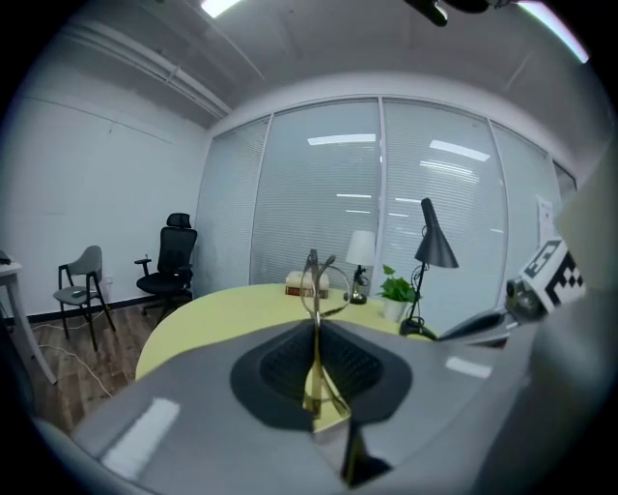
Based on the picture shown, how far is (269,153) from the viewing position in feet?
4.190

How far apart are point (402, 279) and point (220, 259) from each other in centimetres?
171.2

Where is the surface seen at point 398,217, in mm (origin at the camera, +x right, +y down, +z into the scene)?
(595, -203, 908)

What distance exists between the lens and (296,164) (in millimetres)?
1175

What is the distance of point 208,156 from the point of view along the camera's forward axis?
1.667 meters

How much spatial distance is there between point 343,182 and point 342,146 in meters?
0.330

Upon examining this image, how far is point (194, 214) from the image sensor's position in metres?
1.717

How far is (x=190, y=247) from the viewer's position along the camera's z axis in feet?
4.780

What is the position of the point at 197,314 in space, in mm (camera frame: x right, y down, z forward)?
(-399, 238, 403)

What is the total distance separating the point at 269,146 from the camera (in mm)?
1280

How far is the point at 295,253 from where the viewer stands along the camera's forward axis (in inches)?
45.91

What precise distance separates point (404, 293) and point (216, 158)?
2.416 m

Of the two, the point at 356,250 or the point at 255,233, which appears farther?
the point at 255,233

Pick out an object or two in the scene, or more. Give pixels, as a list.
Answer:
- thin gold-rimmed glasses [323,279]

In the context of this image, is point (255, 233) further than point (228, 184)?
No

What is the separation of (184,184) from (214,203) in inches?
25.69

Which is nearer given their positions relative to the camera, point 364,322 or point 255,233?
point 364,322

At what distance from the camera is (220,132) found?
157.5 cm
